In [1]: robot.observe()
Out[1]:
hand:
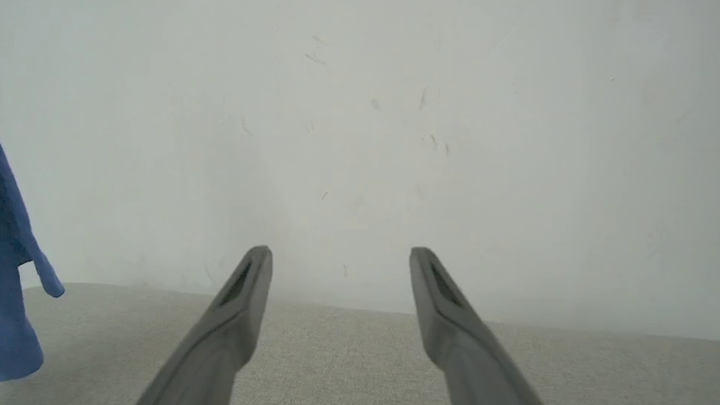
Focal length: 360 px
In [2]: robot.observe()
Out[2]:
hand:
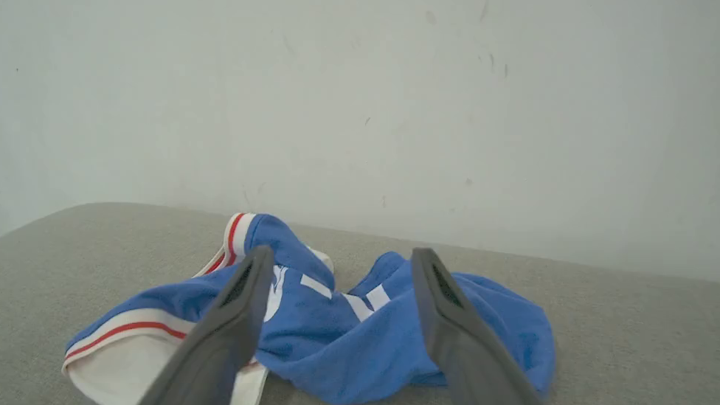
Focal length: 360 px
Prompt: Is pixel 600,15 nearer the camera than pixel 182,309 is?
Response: nope

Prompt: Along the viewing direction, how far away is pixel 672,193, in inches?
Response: It's about 18.1 inches away.

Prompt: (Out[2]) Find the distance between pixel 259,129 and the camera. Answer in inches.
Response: Estimated at 24.2 inches.

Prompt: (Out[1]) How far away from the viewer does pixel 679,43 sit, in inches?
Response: Pixel 679,43 sits about 16.5 inches away.

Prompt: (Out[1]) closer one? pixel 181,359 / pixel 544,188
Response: I'd say pixel 181,359.

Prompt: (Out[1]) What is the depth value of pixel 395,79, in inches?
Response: Somewhere near 19.6 inches.

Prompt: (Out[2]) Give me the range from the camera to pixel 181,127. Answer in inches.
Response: Roughly 26.2 inches from the viewpoint.

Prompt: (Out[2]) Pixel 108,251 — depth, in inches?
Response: 16.6 inches or so.

